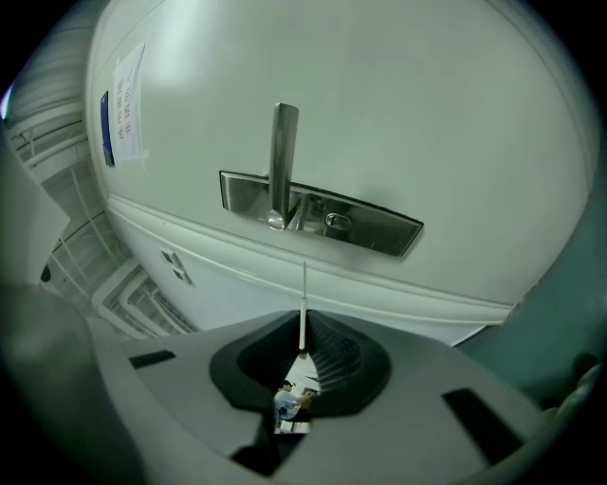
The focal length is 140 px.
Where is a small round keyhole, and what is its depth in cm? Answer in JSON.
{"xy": [332, 221], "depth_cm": 19.7}
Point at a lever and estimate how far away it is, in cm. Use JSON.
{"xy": [282, 162], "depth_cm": 11.7}
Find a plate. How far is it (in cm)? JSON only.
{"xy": [365, 223], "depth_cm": 18.8}
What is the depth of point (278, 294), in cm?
35.7
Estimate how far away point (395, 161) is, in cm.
14.0
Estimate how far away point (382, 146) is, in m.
0.134
